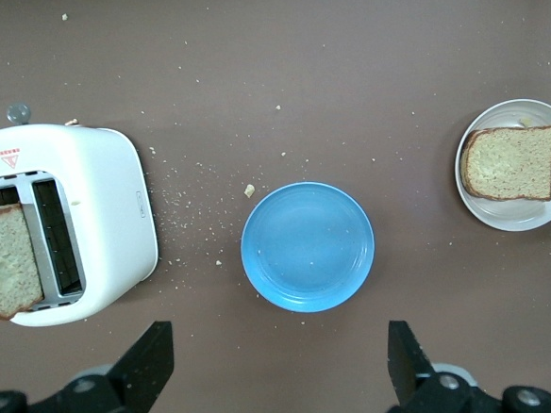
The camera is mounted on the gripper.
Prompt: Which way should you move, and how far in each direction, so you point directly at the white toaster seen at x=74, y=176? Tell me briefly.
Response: Roughly 23.4 cm to the left and 5.8 cm up.

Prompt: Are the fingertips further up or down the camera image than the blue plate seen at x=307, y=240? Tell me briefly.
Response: The fingertips are further down in the camera image.

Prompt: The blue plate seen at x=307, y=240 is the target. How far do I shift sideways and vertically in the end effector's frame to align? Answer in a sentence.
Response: To center the blue plate seen at x=307, y=240 on the tool axis, the gripper moves 1.3 cm to the right and 4.9 cm down.

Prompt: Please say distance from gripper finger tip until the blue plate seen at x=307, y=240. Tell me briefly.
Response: 39.6 cm.

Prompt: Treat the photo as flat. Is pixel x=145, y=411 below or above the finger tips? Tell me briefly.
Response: Pixel x=145, y=411 appears below the finger tips in the photo.

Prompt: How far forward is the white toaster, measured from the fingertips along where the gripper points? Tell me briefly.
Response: 22.5 cm from the fingertips.

